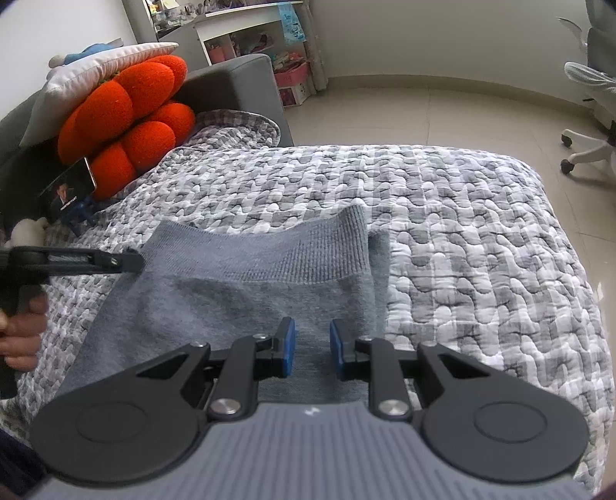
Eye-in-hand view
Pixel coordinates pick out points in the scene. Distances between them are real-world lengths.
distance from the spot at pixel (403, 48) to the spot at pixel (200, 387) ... 214.8 cm.
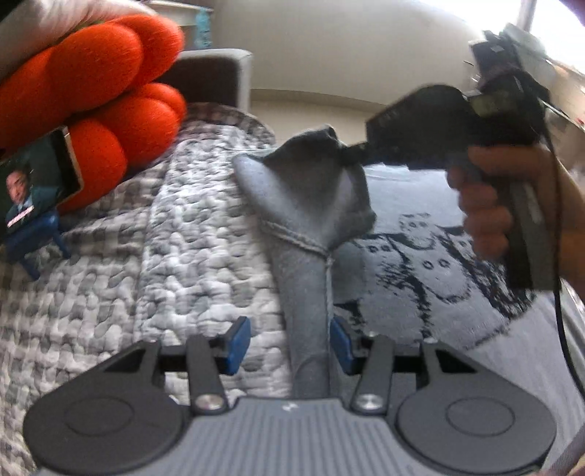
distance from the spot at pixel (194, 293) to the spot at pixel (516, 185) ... 25.2 cm.
